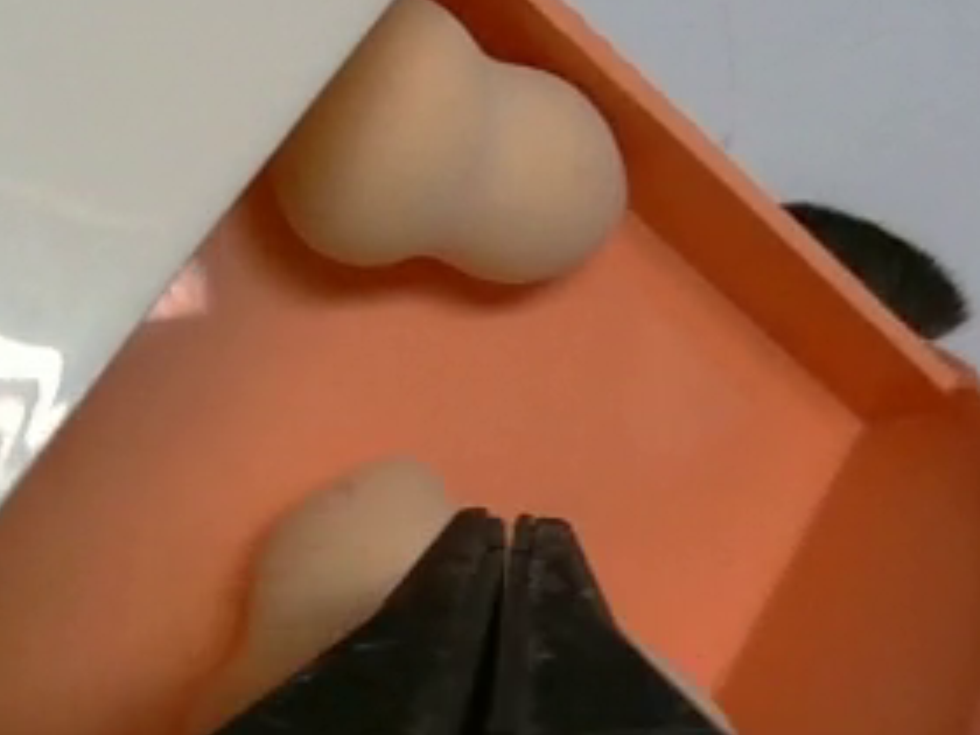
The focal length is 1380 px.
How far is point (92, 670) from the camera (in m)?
0.194
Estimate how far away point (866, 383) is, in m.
0.249
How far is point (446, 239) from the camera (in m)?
0.199
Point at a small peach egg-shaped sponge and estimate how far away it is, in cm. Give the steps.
Pixel: (379, 169)
Edges: (322, 250), (475, 42)
Apparent span = √((475 - 322)² + (250 - 42)²) = 258 px
Physical span ≈ 3.6 cm
Distance from the camera = focal length × physical span / apparent span = 1380 × 3.6 / 258 = 19.3 cm
